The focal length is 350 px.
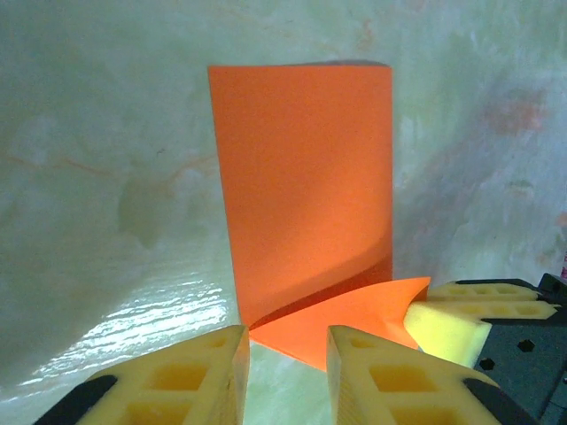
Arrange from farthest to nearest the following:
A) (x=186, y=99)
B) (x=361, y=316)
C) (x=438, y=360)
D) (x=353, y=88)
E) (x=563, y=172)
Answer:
(x=563, y=172) → (x=361, y=316) → (x=353, y=88) → (x=186, y=99) → (x=438, y=360)

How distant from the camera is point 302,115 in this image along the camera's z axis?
0.444 feet

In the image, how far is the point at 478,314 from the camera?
0.161 meters

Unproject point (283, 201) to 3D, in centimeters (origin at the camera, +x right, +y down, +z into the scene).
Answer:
(0.0, -0.4, 13.7)

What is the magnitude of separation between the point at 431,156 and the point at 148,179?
0.552 feet

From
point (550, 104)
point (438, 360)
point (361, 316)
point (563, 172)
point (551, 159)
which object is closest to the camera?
point (438, 360)

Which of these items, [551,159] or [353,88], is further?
[551,159]

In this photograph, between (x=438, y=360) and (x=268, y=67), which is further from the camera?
(x=268, y=67)

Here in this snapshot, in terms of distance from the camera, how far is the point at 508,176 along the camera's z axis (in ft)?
0.996

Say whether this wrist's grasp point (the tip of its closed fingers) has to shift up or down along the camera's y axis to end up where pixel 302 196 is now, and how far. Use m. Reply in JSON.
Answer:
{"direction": "up", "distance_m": 0.036}

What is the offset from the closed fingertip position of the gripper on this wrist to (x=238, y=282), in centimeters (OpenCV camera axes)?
(-1.8, -0.3, 3.5)

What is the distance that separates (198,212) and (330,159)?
0.065 meters

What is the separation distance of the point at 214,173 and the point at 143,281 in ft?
0.133

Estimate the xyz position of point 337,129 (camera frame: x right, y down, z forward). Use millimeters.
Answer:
(23, -36, 150)

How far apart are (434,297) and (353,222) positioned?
6.3 cm

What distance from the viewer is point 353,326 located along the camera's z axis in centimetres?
17.5

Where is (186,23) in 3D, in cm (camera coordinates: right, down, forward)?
(-2.8, -5.5, 10.0)

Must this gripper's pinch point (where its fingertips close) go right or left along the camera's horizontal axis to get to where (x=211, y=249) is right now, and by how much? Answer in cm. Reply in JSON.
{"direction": "left", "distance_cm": 2.6}

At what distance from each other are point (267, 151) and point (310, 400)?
0.127 m

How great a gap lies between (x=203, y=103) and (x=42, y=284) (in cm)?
6.7

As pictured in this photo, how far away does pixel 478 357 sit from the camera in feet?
0.499

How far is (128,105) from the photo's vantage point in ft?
0.309

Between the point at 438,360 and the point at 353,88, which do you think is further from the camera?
the point at 353,88

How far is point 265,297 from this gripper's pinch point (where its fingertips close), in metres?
0.046

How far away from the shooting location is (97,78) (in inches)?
3.47

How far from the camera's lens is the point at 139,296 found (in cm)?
10.6

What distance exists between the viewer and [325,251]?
0.160 m
